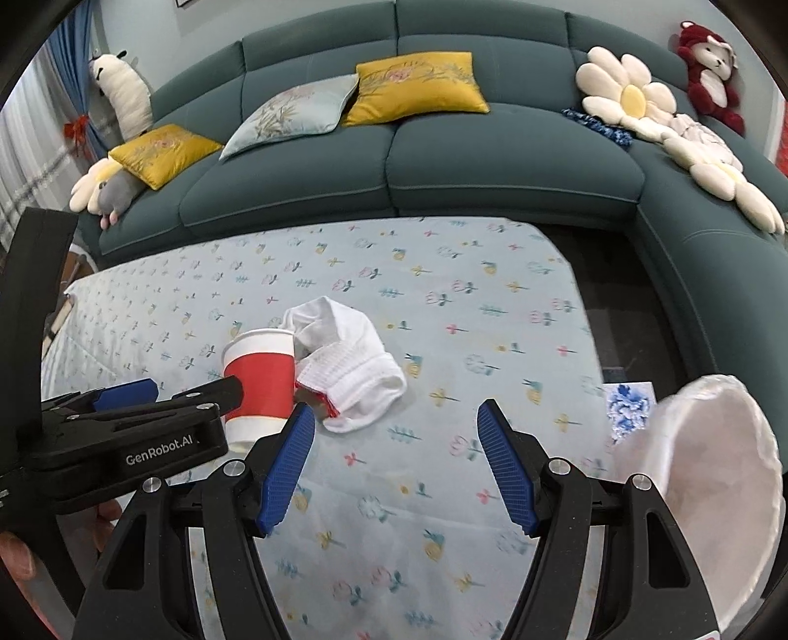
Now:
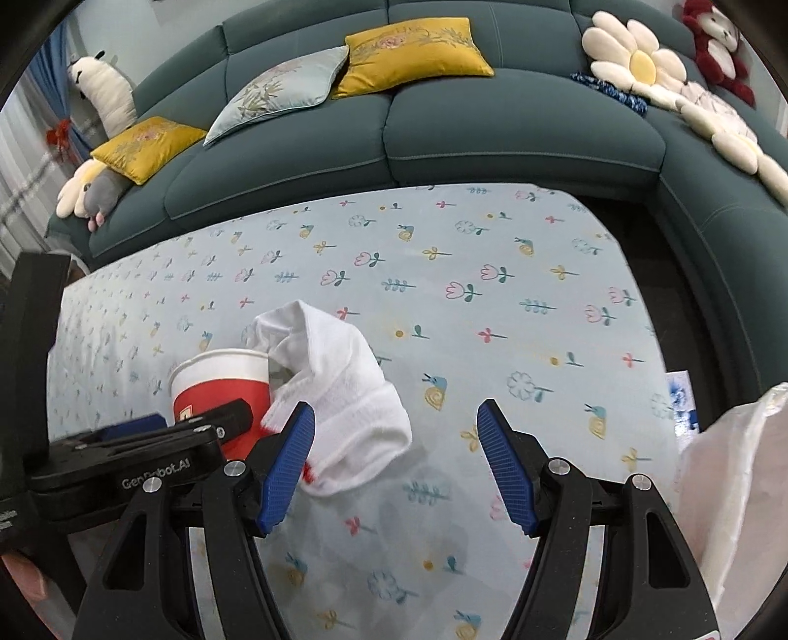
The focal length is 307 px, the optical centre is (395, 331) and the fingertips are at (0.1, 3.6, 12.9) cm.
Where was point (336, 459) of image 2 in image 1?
[352, 402]
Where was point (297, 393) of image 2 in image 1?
[326, 354]
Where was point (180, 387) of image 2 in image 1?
[229, 358]
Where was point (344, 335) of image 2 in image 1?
[358, 318]
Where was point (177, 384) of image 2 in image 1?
[227, 356]
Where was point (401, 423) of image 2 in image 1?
[399, 375]
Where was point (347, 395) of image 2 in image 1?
[360, 358]
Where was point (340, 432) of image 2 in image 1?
[355, 382]
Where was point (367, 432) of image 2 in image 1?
[376, 382]
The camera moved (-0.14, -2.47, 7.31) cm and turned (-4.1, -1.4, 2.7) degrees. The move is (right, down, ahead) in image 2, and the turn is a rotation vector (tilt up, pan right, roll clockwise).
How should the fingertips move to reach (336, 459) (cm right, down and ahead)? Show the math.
In image 1: (352, 402)
Lens distortion: too large to triangulate
Depth by eye ≈ 14.2 cm
Right of the camera ≈ -3.0 cm
Down from the camera ≈ 6.4 cm
From the fingertips = (right, down, depth) - fingertips = (-3.0, 6.4, 14.2) - (0.1, 3.6, 12.9) = (-3.1, 2.8, 1.3) cm
Between the fingers? no
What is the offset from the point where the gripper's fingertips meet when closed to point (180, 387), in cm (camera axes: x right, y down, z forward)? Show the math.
In image 1: (229, 358)
Lens distortion: too large to triangulate
Depth by eye ≈ 14.8 cm
Right of the camera ≈ -12.9 cm
Down from the camera ≈ 3.3 cm
From the fingertips = (right, down, depth) - fingertips = (-12.9, 3.3, 14.8) - (0.1, 3.6, 12.9) = (-13.0, -0.3, 1.9) cm
Between the fingers? no
